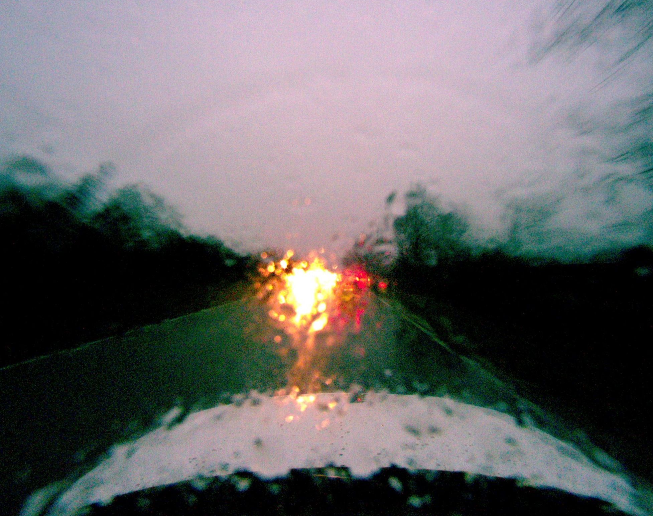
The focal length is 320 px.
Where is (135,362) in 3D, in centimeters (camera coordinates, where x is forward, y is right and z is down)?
(570, -331, 180)

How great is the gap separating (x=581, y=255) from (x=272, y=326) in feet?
28.2

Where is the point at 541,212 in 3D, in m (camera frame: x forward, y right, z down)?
(11.27, 7.62, -1.57)

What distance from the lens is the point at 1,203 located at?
454 inches

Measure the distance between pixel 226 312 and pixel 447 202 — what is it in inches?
566

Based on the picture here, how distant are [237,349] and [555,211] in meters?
11.6

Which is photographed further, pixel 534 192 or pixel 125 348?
pixel 534 192

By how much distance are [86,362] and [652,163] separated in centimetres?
1182

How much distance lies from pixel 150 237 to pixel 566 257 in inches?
768

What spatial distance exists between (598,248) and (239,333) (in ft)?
30.0

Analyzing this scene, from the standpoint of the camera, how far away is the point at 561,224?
10.6 m

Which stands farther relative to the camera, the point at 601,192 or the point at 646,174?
the point at 601,192

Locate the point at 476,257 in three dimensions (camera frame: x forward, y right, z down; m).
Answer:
(13.43, 6.31, -0.02)

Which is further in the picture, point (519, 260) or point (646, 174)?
point (519, 260)

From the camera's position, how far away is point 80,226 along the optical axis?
14034 millimetres

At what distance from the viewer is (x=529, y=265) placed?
10207mm

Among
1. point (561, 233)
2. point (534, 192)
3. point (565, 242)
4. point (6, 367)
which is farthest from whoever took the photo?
point (534, 192)

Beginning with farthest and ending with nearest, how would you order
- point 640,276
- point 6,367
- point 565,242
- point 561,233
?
point 561,233
point 565,242
point 640,276
point 6,367

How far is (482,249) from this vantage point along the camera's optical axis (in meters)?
14.2

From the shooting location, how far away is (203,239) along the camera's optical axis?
26.5 m

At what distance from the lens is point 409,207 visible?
85.3 feet

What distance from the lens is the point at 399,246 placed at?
3323 centimetres

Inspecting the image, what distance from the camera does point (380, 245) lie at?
50.1 m
